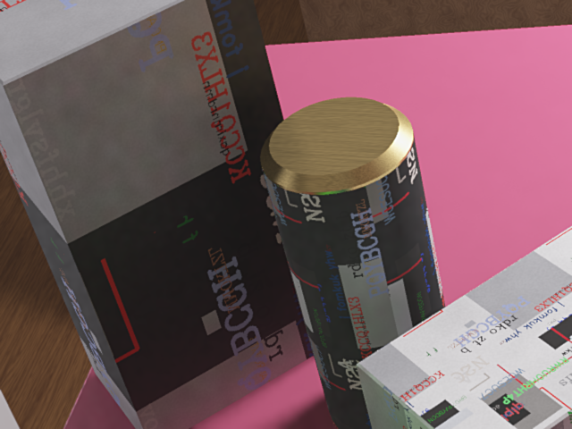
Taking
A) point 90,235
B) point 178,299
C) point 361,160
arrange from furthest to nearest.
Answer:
point 178,299, point 90,235, point 361,160

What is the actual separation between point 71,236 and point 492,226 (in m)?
0.217

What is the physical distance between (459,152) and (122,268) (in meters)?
0.227

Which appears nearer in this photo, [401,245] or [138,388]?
[401,245]

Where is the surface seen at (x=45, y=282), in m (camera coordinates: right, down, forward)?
(-0.411, 0.117, 2.197)

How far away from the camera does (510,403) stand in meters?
0.399

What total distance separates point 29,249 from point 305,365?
1797mm

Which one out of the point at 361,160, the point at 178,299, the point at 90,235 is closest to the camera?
the point at 361,160

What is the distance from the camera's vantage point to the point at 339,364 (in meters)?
0.473

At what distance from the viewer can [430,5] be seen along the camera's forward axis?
1.387 m

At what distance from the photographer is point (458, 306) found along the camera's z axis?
43.8 cm

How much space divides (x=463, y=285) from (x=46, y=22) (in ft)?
0.729

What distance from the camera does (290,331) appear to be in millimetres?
534

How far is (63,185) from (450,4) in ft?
3.253

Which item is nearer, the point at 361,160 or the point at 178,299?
the point at 361,160

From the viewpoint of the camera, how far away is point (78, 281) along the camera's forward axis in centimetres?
47.8

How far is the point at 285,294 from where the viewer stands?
52.4 cm

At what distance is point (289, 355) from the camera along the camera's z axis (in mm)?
540

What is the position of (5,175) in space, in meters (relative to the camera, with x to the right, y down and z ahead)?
(-0.542, -0.075, 2.490)

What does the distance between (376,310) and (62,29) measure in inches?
5.72

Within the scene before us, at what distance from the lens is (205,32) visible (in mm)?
448

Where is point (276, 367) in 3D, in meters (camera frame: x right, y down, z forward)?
(-0.004, 0.064, 0.540)
